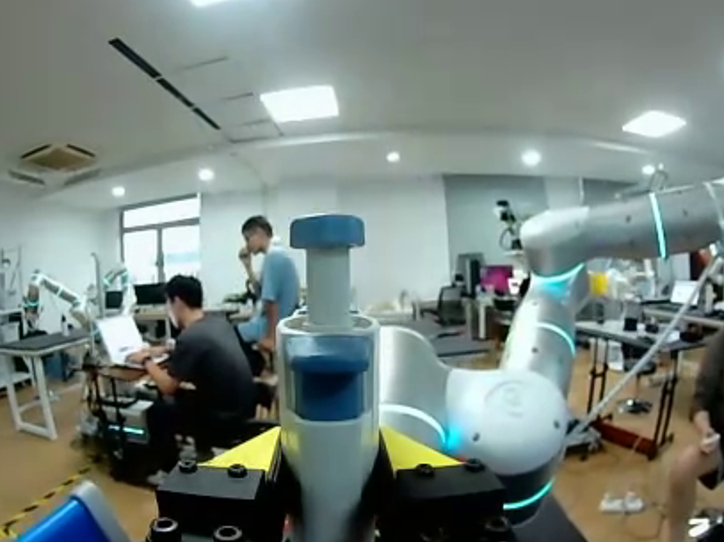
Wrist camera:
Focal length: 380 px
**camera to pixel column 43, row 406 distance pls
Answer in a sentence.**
The depth of pixel column 43, row 406 is 196.6cm.

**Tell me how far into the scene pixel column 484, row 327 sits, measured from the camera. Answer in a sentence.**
From the lens, pixel column 484, row 327 is about 482.6cm away.

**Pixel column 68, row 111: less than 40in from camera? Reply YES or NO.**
NO.

